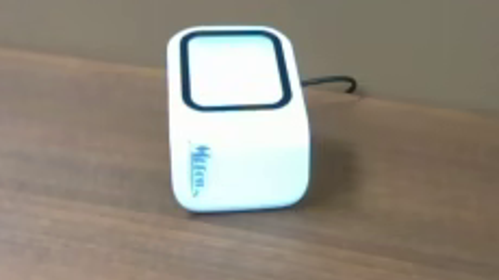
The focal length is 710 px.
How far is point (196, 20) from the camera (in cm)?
65.1
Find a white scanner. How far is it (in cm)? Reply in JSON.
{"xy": [239, 118], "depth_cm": 44.8}
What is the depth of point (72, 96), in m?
0.607
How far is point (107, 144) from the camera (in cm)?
53.4
